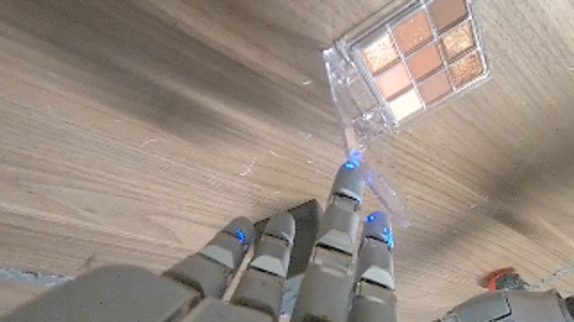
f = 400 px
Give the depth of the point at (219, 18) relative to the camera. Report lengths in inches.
Roughly 8.0 inches.
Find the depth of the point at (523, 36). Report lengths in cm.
The point at (523, 36) sits about 22.0 centimetres away.
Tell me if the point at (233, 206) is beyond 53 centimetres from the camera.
No.
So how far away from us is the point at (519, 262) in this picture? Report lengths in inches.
About 16.5 inches from the camera.
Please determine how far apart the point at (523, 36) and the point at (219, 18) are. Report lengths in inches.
They're about 6.4 inches apart.
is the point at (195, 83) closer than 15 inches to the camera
Yes.
